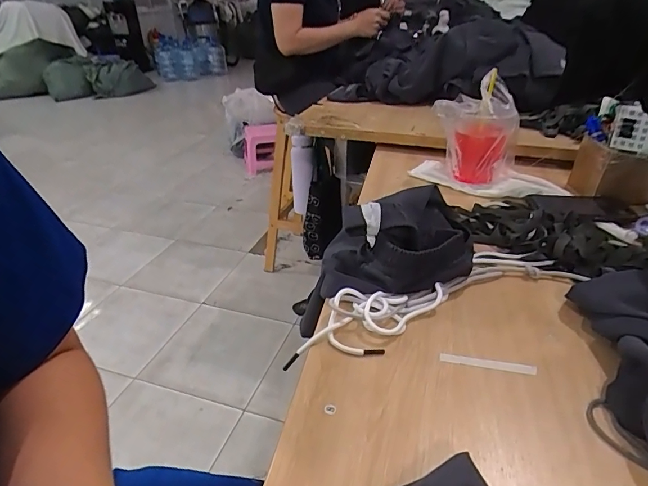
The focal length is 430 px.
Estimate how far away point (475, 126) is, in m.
0.773
